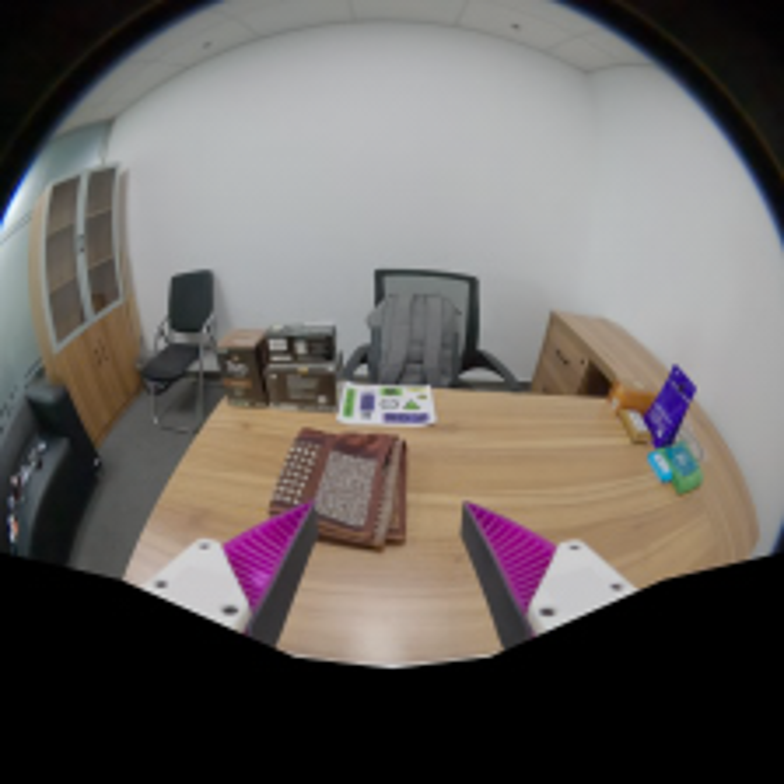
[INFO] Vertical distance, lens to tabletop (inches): 15.3
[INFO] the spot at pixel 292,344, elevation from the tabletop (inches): 5.7
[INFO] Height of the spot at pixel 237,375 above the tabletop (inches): 3.2
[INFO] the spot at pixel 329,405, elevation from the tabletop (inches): 0.7
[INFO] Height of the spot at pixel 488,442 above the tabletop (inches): 0.0
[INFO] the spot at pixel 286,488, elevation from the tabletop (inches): 1.6
